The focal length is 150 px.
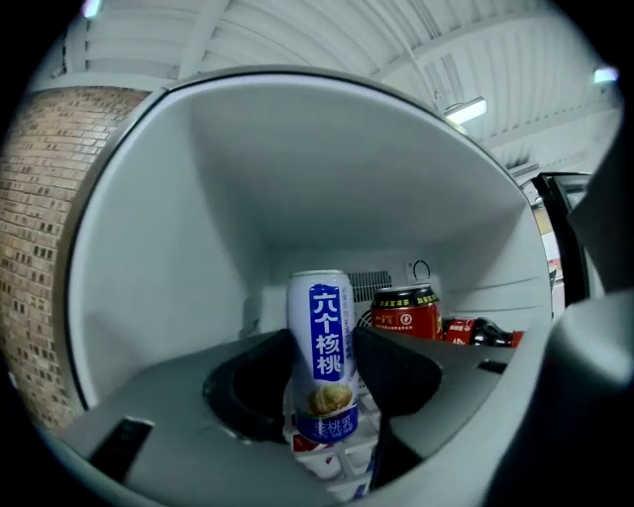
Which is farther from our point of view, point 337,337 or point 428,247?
point 428,247

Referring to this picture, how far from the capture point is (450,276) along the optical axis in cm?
24.3

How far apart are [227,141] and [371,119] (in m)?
0.080

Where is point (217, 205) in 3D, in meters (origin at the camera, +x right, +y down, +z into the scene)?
(-0.065, -0.030, 0.082)

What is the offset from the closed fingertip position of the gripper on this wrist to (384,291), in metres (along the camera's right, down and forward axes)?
(0.048, -0.020, 0.008)

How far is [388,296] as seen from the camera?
11.3cm

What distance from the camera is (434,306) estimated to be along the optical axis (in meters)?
0.099

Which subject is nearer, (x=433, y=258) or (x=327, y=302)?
(x=327, y=302)

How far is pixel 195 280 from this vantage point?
0.064m

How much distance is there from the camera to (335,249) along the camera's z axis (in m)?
0.244

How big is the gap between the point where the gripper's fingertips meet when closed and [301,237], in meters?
0.122

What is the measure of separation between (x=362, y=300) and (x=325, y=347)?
0.173m

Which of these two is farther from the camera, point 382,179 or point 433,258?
point 433,258

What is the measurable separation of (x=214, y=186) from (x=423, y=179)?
0.513 feet

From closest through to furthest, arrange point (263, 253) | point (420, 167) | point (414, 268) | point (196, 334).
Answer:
point (196, 334), point (420, 167), point (263, 253), point (414, 268)

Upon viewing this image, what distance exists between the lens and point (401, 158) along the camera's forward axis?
0.086m

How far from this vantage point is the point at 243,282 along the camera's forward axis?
130mm

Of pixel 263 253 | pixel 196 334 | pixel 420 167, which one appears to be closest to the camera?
pixel 196 334

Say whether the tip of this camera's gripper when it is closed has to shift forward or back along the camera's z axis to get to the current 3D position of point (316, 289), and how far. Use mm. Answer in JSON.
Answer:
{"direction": "back", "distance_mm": 24}

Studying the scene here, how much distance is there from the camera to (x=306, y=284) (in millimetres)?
88

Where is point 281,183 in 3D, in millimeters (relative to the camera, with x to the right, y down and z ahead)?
(-28, -52, 106)

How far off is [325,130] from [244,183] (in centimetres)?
6.7

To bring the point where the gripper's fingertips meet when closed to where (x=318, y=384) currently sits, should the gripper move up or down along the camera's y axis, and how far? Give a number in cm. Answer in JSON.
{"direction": "down", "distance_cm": 2.4}

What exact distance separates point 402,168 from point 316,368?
14.6cm

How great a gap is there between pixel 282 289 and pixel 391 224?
179 millimetres

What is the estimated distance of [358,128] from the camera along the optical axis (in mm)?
67

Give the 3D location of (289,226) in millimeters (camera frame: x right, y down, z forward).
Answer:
(-34, -31, 173)
